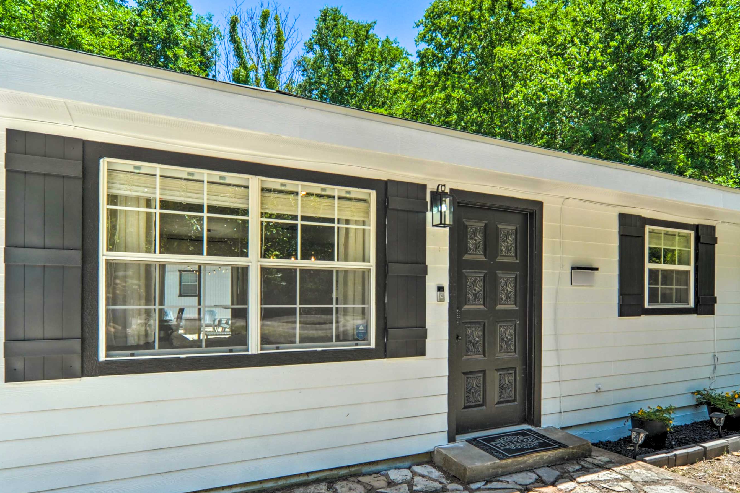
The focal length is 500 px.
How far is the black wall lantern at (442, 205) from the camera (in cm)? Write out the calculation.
Opposite edges: (442, 184), (442, 227)
Actual size ≈ 32.4 cm
Size in the image = 227 − 184 = 43 px
Depth = focal length × actual size / size in the image = 500 × 32.4 / 43 = 376.7 cm
